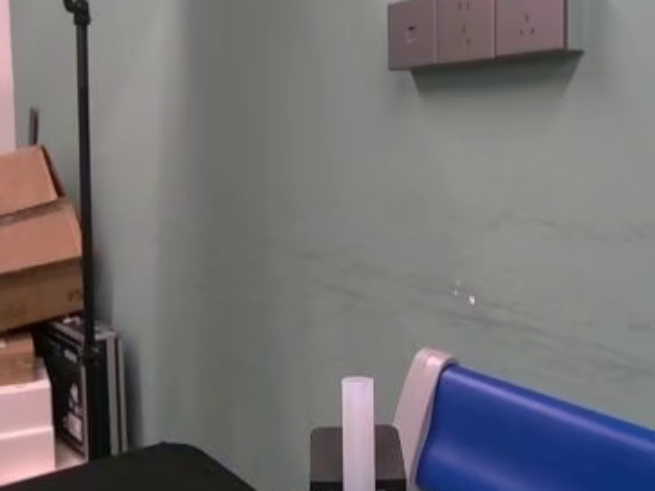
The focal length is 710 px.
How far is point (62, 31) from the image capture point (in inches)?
77.13

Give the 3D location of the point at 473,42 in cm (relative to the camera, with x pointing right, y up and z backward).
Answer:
(16.4, 22.8, -78.6)

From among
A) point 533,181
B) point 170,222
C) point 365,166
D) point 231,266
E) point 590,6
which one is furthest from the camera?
point 170,222

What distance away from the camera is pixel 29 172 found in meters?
1.750

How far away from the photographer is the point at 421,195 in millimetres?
928

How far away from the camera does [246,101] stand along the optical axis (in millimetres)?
1228

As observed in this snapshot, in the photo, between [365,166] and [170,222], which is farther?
[170,222]

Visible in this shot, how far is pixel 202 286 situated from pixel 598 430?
1144mm

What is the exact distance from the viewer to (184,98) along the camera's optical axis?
1.400m

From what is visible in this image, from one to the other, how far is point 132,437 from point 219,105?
93.6 centimetres

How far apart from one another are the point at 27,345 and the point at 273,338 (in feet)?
2.667

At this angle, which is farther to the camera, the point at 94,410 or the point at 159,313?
the point at 159,313

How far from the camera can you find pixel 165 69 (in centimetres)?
146.0

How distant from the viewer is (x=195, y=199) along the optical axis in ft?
4.627

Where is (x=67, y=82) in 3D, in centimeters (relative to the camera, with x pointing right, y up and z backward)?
(-73.4, 46.3, -195.9)

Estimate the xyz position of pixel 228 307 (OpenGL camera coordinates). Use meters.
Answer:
(-0.188, -0.115, -1.351)

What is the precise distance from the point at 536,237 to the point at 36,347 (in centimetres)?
148.8

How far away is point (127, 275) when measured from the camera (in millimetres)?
1729

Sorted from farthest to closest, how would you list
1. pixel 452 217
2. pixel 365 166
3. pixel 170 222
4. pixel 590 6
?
pixel 170 222 > pixel 365 166 > pixel 452 217 > pixel 590 6

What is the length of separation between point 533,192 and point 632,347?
19.2 centimetres

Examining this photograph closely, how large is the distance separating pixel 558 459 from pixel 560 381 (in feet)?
1.545

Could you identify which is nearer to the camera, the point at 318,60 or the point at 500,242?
the point at 500,242

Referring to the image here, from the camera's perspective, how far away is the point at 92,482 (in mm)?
817
